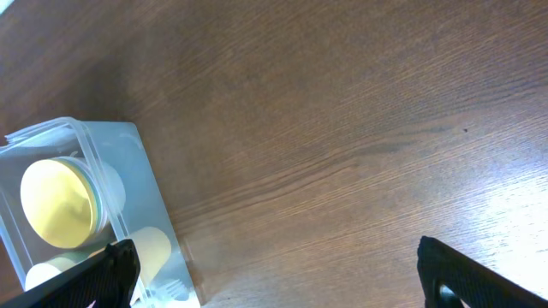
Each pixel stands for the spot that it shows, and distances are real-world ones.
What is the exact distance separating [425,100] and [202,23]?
0.267 m

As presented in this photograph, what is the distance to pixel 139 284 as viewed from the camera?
31.6 centimetres

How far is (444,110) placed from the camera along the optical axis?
10.97 inches

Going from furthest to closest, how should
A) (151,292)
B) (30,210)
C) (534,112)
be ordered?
(30,210) → (151,292) → (534,112)

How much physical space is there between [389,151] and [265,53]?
0.177m

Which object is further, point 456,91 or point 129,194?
point 129,194

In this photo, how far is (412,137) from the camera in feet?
0.954

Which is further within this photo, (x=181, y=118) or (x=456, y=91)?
(x=181, y=118)

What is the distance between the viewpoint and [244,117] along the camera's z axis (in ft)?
1.114

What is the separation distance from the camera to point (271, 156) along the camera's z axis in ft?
1.108

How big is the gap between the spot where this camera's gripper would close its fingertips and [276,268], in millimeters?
291

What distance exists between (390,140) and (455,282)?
0.790 ft

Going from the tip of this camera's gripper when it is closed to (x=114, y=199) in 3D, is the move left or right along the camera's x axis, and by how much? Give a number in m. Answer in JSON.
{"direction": "left", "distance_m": 0.173}

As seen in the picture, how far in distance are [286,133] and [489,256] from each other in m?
0.252

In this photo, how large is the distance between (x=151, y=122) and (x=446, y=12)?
0.364 m

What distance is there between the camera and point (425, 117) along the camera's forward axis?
0.933 ft

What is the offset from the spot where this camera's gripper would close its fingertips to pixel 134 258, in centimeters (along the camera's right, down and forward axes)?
(-4.7, 0.2, 0.1)

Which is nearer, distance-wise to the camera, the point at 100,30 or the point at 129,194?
the point at 129,194

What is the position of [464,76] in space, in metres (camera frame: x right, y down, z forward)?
(0.189, -0.075, 0.269)

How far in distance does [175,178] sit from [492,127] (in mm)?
371

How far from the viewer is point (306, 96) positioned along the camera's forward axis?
0.314m

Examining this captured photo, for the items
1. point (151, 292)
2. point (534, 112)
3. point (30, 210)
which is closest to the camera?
point (534, 112)

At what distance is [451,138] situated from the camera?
0.921 feet

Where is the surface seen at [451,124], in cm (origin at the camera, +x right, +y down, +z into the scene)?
(18.2, -2.9, 27.9)

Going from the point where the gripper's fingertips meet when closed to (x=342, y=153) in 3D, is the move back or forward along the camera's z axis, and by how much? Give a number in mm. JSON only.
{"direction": "forward", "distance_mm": 219}

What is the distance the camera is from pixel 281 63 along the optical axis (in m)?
0.316

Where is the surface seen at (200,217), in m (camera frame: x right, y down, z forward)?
(-0.097, 0.089, 0.381)
